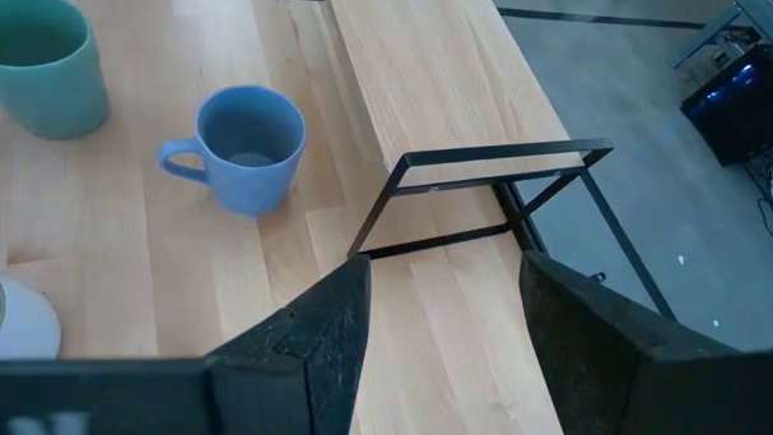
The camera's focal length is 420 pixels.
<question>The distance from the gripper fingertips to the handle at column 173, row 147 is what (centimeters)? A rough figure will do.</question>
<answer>30 centimeters</answer>
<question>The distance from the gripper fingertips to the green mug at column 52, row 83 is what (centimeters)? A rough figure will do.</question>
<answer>37 centimeters</answer>
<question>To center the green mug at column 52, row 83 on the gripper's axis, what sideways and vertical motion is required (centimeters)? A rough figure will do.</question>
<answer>left: 29 centimeters, up: 3 centimeters</answer>
